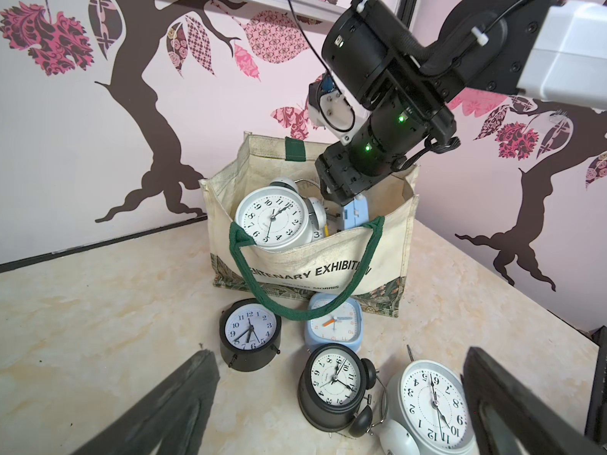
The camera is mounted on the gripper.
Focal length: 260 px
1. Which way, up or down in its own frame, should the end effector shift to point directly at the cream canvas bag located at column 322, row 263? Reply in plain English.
It's down in the gripper's frame.
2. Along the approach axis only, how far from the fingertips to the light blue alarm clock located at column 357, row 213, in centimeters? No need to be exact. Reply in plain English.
That'd be 23 cm.
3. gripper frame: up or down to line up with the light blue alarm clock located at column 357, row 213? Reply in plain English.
It's down.
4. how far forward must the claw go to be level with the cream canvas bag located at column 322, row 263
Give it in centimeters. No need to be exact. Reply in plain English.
About 21 cm, forward only.
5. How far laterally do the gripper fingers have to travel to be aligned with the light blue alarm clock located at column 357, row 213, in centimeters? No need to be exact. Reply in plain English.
Close to 3 cm to the right.
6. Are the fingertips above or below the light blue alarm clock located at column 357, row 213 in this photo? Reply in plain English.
In the photo, the fingertips are below the light blue alarm clock located at column 357, row 213.
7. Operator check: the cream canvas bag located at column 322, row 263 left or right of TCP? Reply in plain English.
Easy: left.
